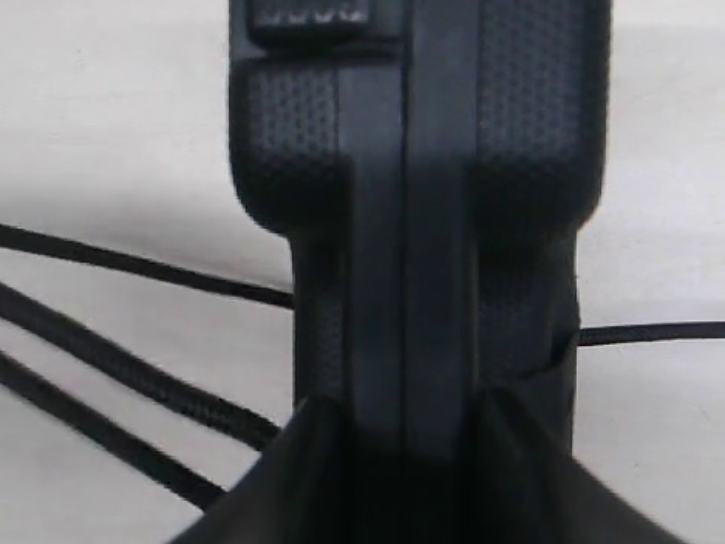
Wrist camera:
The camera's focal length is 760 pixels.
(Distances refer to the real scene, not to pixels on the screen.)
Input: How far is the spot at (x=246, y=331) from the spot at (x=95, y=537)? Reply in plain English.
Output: It's about 4.6 inches.
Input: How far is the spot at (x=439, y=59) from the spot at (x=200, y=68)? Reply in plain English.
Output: It's about 9.6 inches.
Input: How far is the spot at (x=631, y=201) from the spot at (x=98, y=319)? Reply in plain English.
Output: It's about 9.2 inches.
